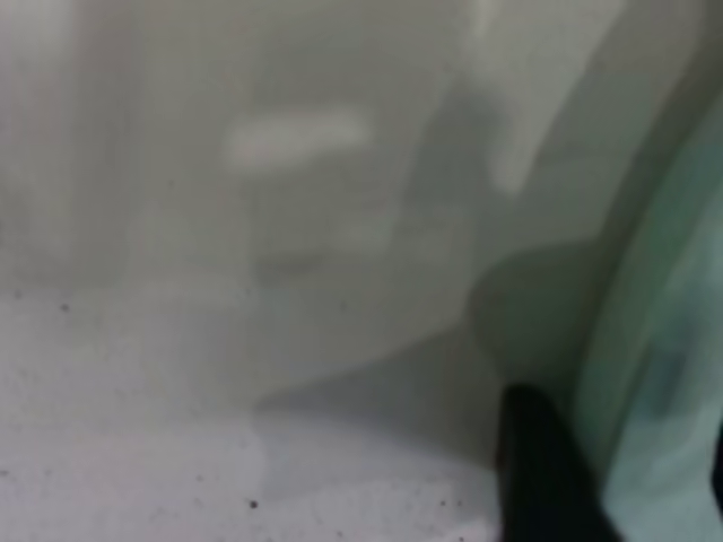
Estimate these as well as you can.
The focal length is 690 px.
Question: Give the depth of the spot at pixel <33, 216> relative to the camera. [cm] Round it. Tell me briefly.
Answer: Looking through the camera, the spot at pixel <33, 216> is about 9 centimeters away.

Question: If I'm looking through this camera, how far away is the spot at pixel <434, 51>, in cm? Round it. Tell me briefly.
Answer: In camera coordinates, the spot at pixel <434, 51> has a depth of 9 centimeters.

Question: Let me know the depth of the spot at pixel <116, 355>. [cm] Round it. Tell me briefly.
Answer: In this image, the depth of the spot at pixel <116, 355> is roughly 10 centimeters.

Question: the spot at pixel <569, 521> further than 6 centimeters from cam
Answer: Yes

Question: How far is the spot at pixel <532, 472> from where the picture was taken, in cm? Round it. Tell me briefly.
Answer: In camera coordinates, the spot at pixel <532, 472> has a depth of 10 centimeters.

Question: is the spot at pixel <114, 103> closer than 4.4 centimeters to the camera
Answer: No

